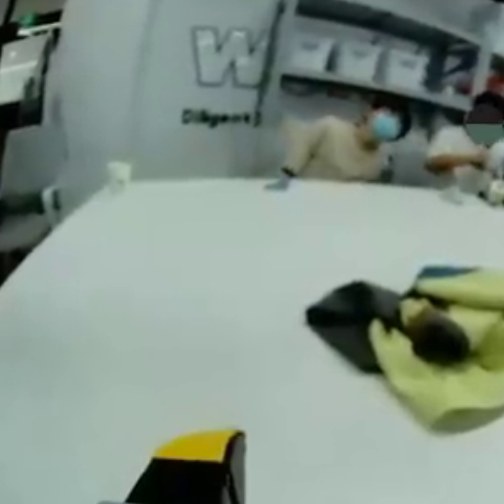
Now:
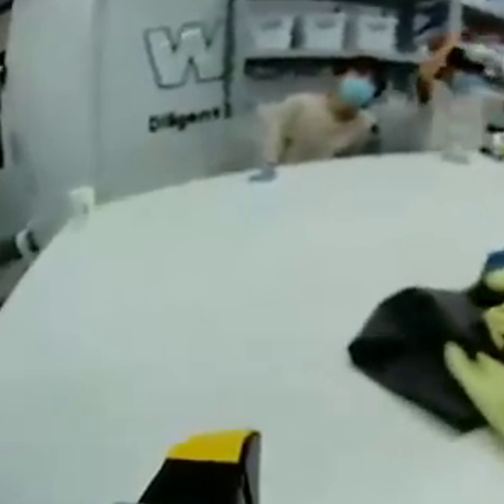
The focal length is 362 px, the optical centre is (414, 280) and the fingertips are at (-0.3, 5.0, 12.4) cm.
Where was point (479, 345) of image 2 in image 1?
[394, 323]
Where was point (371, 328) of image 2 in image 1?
[327, 304]
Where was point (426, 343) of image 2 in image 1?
[360, 318]
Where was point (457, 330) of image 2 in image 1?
[382, 311]
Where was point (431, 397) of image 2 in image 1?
[351, 349]
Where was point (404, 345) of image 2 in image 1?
[345, 317]
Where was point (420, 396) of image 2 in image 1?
[344, 347]
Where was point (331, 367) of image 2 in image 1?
[289, 326]
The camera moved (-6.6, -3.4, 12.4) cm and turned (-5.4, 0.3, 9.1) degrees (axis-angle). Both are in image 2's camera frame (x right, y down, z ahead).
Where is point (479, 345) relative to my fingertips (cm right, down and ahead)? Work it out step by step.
Same point in image 1: (394, 323)
Lens distortion: small
With the camera's turn undone = (394, 323) rotated by (5.4, -0.3, -9.1) degrees = (397, 292)
Shift in x = 397 - 479 = -82 px
Pixels from centre = 397 - 414 = -17 px
Depth = (focal length * move right - pixels from centre * move ahead) / shift = (362 * (-6.6) - (-17) * 12.4) / (-82) = (-2389.2 - (-210.8)) / (-82) = -2178.4 / (-82) = 26.6 cm
Right of the camera ≈ 4.9 cm
Down from the camera ≈ 4.9 cm
From the fingertips = (right, down, depth) - fingertips = (4.9, 4.9, 26.6) - (-0.3, 5.0, 12.4) = (5.2, -0.1, 14.2) cm
Between the fingers? no
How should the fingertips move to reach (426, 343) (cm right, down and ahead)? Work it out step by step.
Same point in image 1: (360, 318)
Lens distortion: small
With the camera's turn undone = (360, 318) rotated by (5.4, -0.3, -9.1) degrees = (362, 292)
Shift in x = 362 - 426 = -64 px
Pixels from centre = 362 - 414 = -52 px
Depth = (focal length * move right - pixels from centre * move ahead) / shift = (362 * (-6.6) - (-52) * 12.4) / (-64) = (-2389.2 - (-644.8)) / (-64) = -1744.4 / (-64) = 27.3 cm
Right of the camera = (x - centre x) * depth / focal length = (426 - 414) * 27.3 / 362 = 0.9 cm
Down from the camera = (y - centre y) * depth / focal length = (343 - 280) * 27.3 / 362 = 4.8 cm
From the fingertips = (right, down, depth) - fingertips = (0.9, 4.8, 27.3) - (-0.3, 5.0, 12.4) = (1.2, -0.2, 14.9) cm
Between the fingers? no
